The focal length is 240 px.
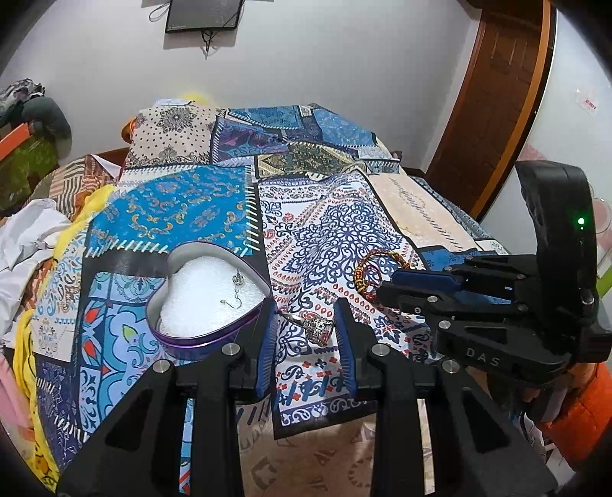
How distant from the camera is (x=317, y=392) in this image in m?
0.116

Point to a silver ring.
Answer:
[318, 328]

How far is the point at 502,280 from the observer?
0.410ft

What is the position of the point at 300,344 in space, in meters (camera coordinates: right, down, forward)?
(-0.004, 0.065, 0.147)

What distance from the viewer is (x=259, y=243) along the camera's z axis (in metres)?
0.259

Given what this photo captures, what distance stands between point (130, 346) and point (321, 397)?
161 mm

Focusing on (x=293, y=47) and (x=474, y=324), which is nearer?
(x=474, y=324)

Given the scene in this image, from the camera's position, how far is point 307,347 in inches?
5.71

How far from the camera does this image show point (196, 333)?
0.146 m

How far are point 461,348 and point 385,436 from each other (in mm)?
74

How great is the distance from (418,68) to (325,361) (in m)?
2.059

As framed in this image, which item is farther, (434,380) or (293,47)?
(293,47)

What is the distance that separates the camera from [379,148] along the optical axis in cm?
70.1

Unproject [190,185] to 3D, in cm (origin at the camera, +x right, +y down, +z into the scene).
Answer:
(-17.6, -9.2, 31.4)

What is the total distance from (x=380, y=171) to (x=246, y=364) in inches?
25.07

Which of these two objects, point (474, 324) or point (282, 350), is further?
point (282, 350)

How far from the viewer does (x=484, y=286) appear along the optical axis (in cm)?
13.8

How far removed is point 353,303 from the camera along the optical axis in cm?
17.8
